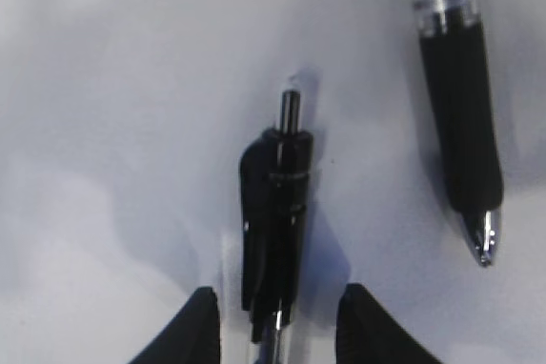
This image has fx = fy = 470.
distance gripper fingertips→the black pen at (450, 23)?
A. 16.1cm B. 7.5cm

B

